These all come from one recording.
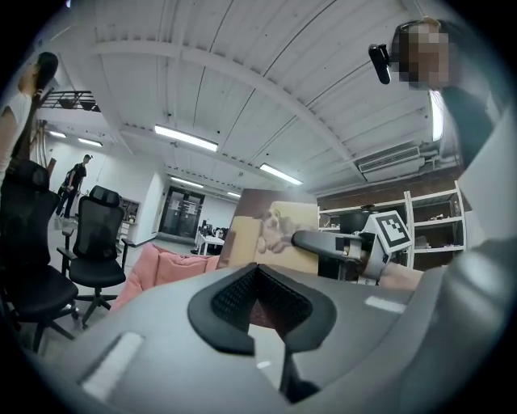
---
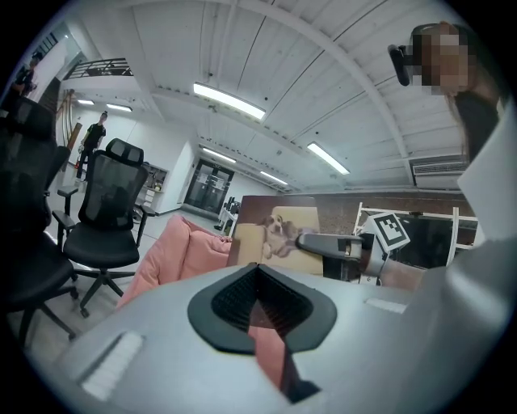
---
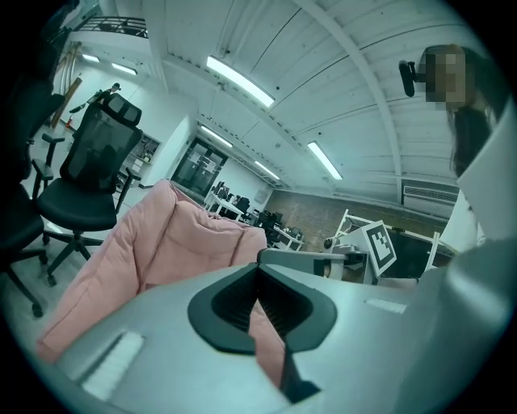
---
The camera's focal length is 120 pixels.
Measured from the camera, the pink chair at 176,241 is 0.5 m away.
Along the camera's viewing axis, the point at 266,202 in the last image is 5.3 m out.
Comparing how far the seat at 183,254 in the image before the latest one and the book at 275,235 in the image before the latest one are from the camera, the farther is the seat.
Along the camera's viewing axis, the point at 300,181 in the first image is 3.0 m out.
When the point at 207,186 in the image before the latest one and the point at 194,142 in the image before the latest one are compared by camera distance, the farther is the point at 207,186 in the image before the latest one.
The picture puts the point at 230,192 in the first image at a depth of 5.0 m.
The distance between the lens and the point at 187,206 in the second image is 4.8 m.
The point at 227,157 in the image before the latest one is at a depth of 4.0 m.
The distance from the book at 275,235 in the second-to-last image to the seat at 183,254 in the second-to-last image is 0.5 m.
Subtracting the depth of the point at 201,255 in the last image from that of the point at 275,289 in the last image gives -0.5 m.
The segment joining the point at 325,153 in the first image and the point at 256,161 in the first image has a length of 1.7 m.
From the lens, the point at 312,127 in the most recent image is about 2.1 m away.
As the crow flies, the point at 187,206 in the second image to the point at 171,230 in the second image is 5.1 m.
